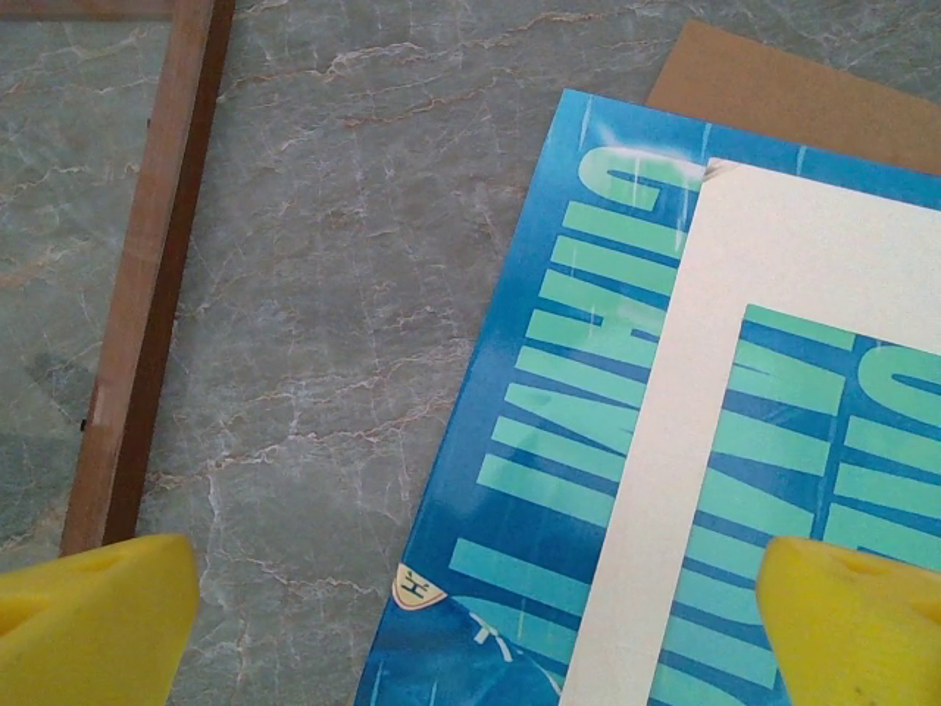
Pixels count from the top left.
Prompt: How far must the jaws travel forward to reach the level of the brown cardboard backing?
Response: 6.4 inches.

Prompt: Sideways adjustment for the brown cardboard backing?
Response: Right by 4.6 inches.

Prompt: Say whether I should move up or down, in my camera's view, to point at the brown cardboard backing.
Response: Up.

